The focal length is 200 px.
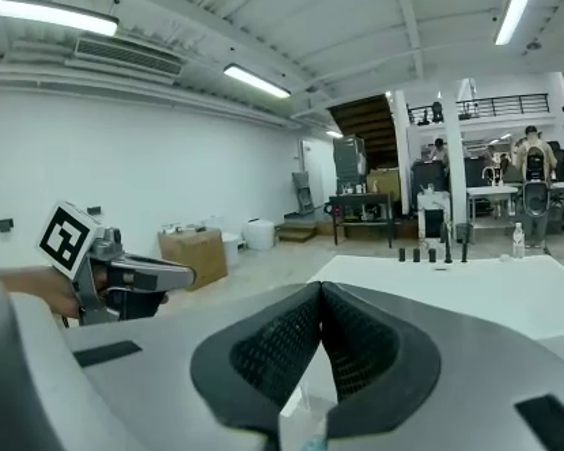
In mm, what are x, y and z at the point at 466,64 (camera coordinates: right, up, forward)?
(2813, 2435, 1722)

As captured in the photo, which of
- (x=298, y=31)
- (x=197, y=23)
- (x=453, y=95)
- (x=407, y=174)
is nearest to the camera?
(x=197, y=23)

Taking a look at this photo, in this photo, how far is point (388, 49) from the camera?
184.7 cm

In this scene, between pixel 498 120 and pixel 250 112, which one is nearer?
pixel 250 112

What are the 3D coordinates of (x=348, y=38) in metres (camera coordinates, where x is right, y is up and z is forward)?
(0.719, 2.249, 1.747)

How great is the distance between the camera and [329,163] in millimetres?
6410

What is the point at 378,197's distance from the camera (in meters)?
2.88

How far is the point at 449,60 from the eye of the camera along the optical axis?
70.27 inches

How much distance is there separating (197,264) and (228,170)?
187.5 cm

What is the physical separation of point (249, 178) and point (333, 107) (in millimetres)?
2369

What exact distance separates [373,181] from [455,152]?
1463mm

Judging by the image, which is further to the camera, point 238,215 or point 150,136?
point 238,215

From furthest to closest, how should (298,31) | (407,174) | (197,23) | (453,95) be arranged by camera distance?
1. (407,174)
2. (453,95)
3. (298,31)
4. (197,23)

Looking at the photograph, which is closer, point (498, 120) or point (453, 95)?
point (453, 95)

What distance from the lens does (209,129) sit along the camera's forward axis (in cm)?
334.8

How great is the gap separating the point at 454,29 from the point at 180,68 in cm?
344.2

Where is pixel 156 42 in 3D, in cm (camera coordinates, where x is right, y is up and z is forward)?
(-151.6, 188.8, 160.9)

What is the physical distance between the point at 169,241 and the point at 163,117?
6.006 feet

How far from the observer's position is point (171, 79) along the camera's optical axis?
219.5 cm

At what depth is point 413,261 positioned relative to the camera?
1.20 m

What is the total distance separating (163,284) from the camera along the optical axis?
24.3cm

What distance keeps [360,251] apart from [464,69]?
11.270 ft

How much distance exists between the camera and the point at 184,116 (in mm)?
2968
